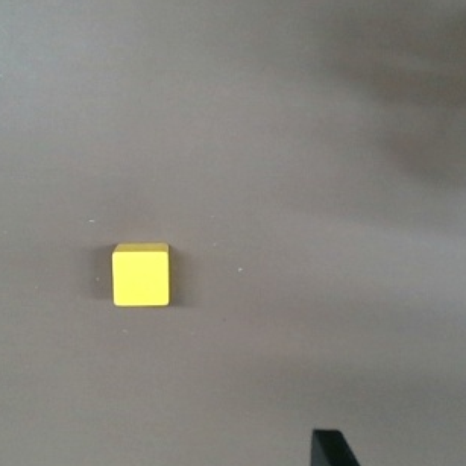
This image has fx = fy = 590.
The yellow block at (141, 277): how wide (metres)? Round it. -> Approx. 0.05m.
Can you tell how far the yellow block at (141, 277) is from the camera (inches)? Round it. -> Approx. 20in.
